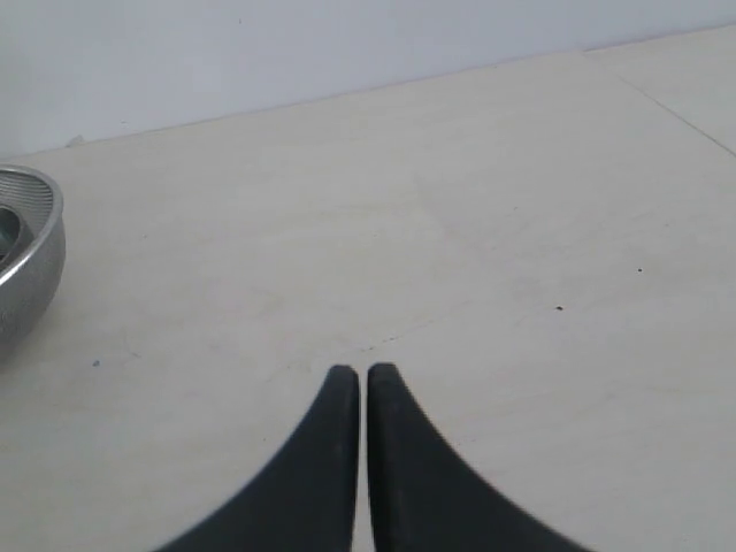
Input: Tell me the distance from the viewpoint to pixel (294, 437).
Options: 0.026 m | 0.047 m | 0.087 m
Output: 0.087 m
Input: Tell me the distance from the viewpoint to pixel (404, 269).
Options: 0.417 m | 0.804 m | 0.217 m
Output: 0.417 m
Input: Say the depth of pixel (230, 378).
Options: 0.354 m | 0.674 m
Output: 0.354 m
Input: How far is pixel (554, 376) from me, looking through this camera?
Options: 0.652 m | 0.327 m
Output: 0.327 m
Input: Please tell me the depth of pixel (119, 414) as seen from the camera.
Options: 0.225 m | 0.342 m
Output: 0.342 m
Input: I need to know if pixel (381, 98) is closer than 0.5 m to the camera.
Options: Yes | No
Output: No
